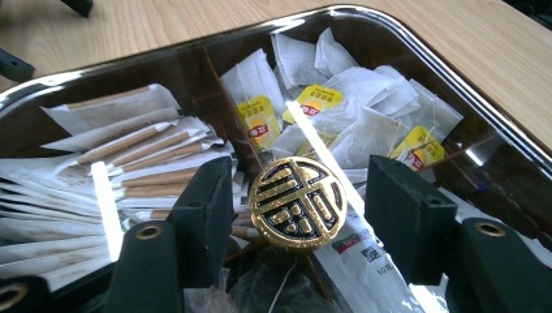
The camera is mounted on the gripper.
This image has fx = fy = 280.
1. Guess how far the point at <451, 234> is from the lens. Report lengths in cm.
~6.9 centimetres
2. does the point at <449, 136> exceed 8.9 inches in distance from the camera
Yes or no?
no
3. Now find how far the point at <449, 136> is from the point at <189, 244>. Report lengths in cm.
~17.0 centimetres
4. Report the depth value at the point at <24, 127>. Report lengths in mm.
~150 millimetres
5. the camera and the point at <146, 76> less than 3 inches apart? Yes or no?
no
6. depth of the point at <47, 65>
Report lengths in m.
~0.243 metres
